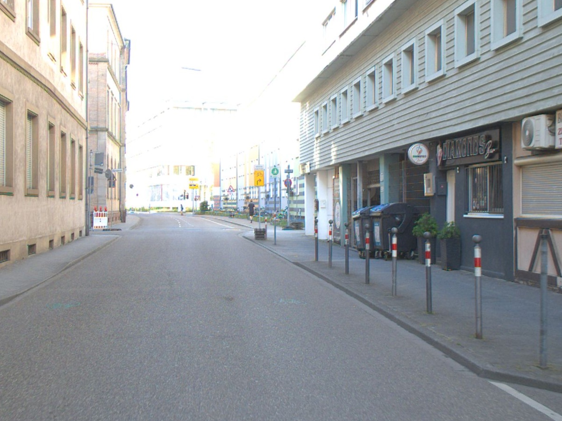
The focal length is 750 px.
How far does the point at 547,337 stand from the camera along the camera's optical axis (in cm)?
885

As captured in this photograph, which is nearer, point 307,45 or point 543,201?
point 543,201

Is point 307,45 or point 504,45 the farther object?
point 307,45

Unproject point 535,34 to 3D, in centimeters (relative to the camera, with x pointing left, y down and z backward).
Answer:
(-433, -287, -1292)

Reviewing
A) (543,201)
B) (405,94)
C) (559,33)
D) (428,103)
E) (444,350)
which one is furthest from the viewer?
(405,94)

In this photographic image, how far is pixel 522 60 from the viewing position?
1335 cm

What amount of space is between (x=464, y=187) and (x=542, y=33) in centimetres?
486

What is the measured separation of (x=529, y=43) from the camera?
13149mm

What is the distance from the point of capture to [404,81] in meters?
19.9

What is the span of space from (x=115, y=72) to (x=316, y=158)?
2648 centimetres

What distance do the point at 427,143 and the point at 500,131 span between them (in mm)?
3988

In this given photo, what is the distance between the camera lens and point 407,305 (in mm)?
11591

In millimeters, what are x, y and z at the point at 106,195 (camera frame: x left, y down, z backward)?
(11084, -878, -47645)

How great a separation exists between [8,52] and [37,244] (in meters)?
5.76

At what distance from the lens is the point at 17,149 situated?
19.0 metres

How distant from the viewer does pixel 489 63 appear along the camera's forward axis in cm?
1479

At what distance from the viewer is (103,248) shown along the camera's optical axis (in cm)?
2722

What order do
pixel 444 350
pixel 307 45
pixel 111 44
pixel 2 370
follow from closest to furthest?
pixel 2 370 < pixel 444 350 < pixel 307 45 < pixel 111 44

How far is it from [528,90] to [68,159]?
1890 cm

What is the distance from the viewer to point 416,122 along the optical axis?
62.9 ft

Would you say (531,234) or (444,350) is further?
(531,234)

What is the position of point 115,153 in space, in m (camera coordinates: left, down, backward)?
(12.10, -3.98, -54.84)

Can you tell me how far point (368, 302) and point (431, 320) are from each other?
2.31 m
